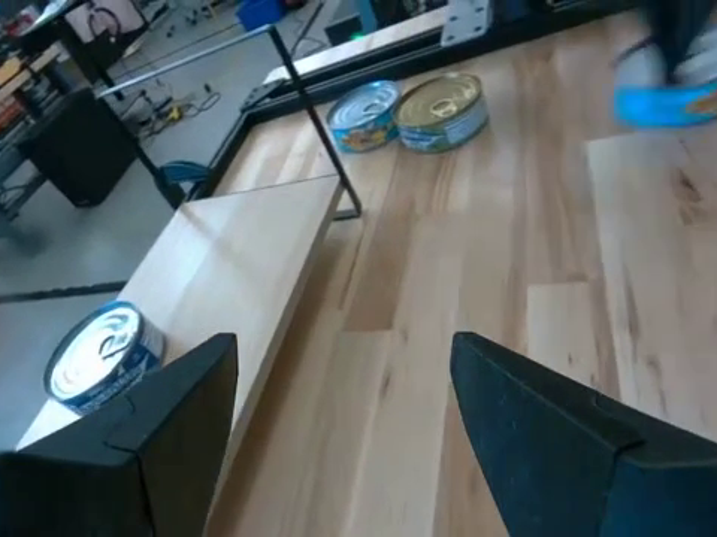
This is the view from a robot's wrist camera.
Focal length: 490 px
Operator: Could you tell me the width of the gold-lidded can located at (441, 109), in cm? No need to be exact.
Robot: 8
Operator: Guess how far the blue-labelled albacore tuna tin located at (360, 124) is from the lens. (Unit: cm) No need to be exact.
Robot: 50
Operator: Let me know the depth of the blue-sided can located at (716, 72). (Unit: cm) No need to be exact.
Robot: 32
Operator: What is the distance between the camera and the gold-lidded can located at (441, 109), in cm? No need to be exact.
Robot: 45
